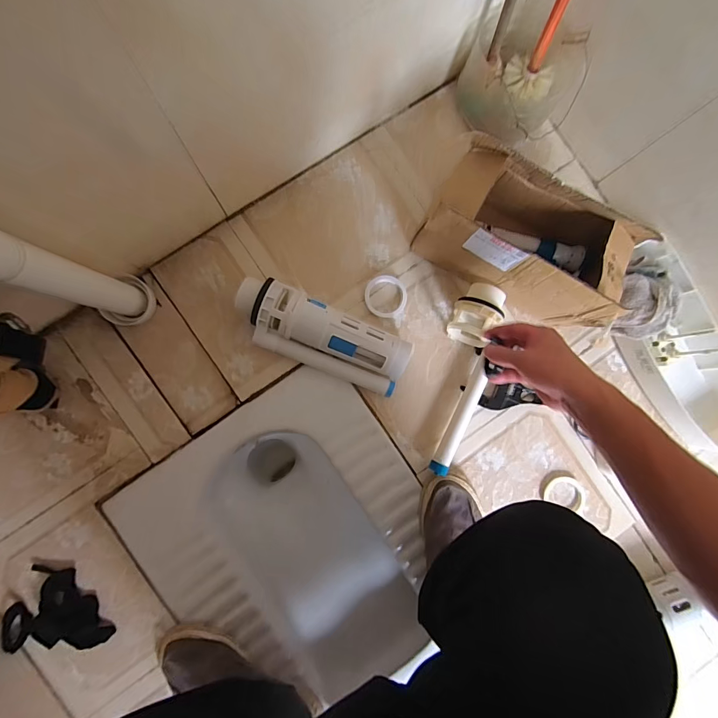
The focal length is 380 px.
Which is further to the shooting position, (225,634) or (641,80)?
(225,634)

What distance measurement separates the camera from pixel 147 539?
606 millimetres

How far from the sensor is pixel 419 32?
0.519m

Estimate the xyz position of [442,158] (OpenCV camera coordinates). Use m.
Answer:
(0.147, -0.354, 0.669)

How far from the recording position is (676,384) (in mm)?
726

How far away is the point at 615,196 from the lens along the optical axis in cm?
68.2

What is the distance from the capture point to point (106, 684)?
581 mm

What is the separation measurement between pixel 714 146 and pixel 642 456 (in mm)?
463

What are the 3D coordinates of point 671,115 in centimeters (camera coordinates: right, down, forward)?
(44.4, -34.5, 53.7)

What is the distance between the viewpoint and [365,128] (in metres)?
0.659

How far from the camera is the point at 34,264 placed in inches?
14.91

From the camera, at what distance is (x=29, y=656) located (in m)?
0.565

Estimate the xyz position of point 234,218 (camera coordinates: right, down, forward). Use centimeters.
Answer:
(-21.2, -24.0, 64.4)

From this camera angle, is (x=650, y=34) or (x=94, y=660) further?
(x=94, y=660)

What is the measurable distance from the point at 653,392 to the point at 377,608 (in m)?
0.633

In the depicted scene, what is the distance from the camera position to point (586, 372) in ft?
1.337

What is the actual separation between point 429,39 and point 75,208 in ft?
1.760

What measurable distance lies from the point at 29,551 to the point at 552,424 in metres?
0.876

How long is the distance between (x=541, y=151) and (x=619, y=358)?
0.406m

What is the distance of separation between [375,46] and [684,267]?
1.988ft

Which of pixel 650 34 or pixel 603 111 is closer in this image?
pixel 650 34
